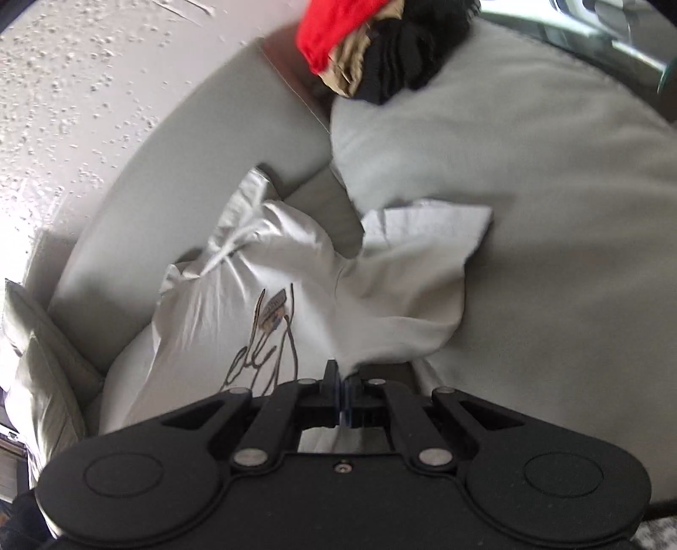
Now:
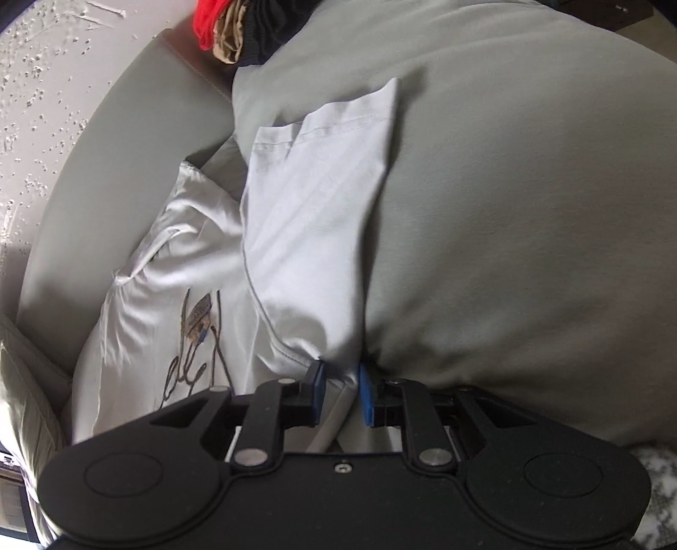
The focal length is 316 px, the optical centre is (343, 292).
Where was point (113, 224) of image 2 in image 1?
[179, 235]
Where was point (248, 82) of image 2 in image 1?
[361, 120]
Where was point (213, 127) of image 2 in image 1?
[306, 155]
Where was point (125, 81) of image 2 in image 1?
[212, 86]
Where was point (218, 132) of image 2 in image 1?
[312, 161]
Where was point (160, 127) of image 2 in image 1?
[246, 143]
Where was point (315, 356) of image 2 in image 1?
hidden
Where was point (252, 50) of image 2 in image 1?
[372, 88]
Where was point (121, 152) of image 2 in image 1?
[199, 162]
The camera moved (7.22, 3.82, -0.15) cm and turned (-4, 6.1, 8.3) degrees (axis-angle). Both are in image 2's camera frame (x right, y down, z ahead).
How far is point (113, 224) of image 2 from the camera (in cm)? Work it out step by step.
In image 1: (179, 235)
Lens distortion: too large to triangulate
Depth by eye ≈ 47.5 cm
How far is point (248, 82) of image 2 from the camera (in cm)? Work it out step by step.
In image 1: (361, 120)
Lens distortion: too large to triangulate
Depth by eye ≈ 31.7 cm
